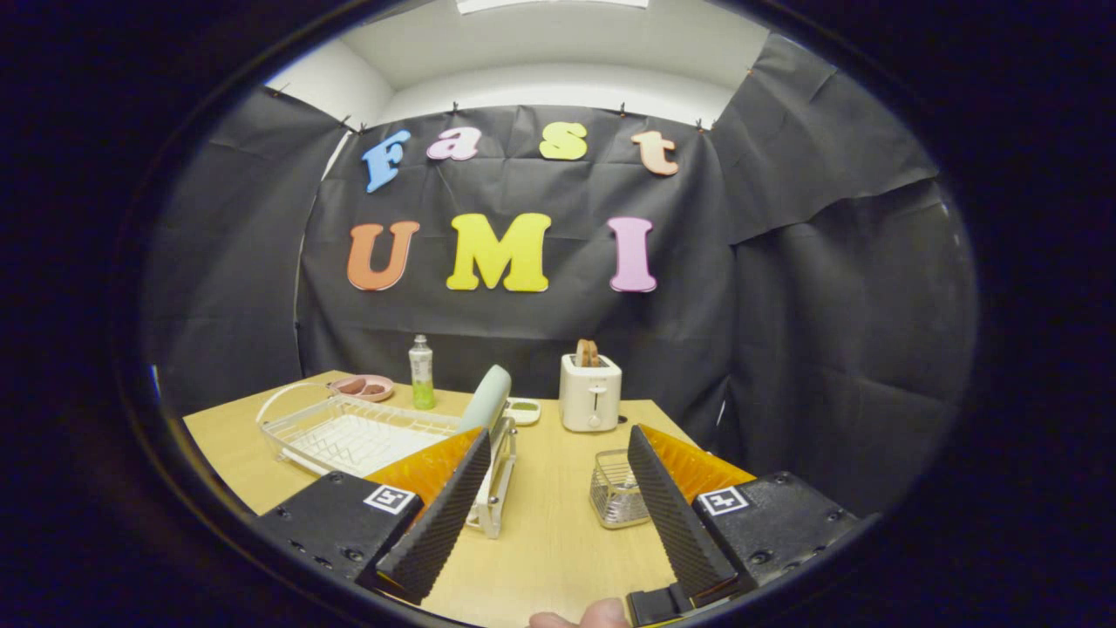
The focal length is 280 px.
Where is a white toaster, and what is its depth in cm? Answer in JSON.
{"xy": [590, 392], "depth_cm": 54.8}
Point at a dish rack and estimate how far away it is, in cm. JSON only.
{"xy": [349, 433], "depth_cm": 37.2}
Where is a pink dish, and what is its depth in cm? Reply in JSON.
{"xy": [364, 386], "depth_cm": 67.5}
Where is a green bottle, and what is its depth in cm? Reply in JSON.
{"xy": [422, 373], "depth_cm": 61.3}
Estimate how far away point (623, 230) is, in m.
0.854
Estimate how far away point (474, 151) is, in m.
0.815
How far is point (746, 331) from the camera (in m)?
0.785
